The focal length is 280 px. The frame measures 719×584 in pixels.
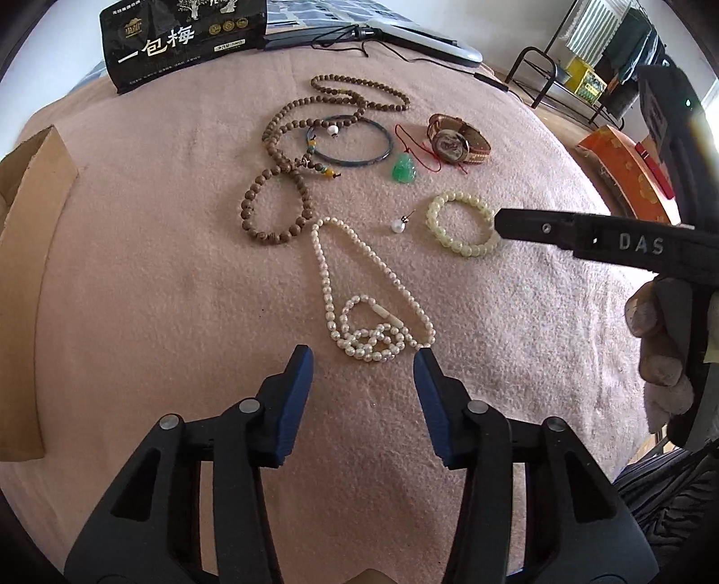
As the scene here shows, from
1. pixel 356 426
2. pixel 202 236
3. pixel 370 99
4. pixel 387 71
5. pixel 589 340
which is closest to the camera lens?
pixel 356 426

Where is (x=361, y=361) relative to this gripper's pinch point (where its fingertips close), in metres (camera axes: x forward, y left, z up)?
(0.004, -0.001, -0.004)

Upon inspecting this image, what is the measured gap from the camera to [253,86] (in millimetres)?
222

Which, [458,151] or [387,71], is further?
[387,71]

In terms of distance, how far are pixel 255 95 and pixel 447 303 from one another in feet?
0.837

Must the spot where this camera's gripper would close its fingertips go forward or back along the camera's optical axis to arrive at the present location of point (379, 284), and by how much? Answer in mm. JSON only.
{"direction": "forward", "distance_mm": 23}

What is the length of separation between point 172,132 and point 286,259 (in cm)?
17.7

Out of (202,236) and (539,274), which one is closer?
(202,236)

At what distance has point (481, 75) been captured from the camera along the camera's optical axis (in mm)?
356

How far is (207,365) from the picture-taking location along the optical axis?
4.63 inches

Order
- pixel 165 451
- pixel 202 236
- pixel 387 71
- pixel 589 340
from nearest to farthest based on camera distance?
pixel 165 451 < pixel 202 236 < pixel 589 340 < pixel 387 71

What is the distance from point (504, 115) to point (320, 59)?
10.32 inches

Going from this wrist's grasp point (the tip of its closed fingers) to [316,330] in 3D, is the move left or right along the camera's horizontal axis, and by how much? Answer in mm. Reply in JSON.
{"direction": "left", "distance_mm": 22}

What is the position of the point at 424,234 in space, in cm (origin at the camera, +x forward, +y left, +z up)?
(17.5, -4.2, 3.2)

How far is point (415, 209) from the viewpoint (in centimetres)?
18.2

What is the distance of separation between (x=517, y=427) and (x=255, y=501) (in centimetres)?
7.5

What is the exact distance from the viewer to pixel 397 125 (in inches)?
8.75

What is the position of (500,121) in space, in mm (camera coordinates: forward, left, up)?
(284, -184, 212)

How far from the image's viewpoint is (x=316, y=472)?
108mm

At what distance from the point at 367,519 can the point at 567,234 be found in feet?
0.563

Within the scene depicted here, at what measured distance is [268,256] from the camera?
0.482ft

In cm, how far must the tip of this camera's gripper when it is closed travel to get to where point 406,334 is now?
2.9

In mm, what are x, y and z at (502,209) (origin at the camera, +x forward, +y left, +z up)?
(143, -83, 43)

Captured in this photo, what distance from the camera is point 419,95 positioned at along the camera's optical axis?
0.266 metres

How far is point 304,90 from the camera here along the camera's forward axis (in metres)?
0.228

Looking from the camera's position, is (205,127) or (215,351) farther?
(205,127)

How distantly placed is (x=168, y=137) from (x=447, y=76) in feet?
1.277
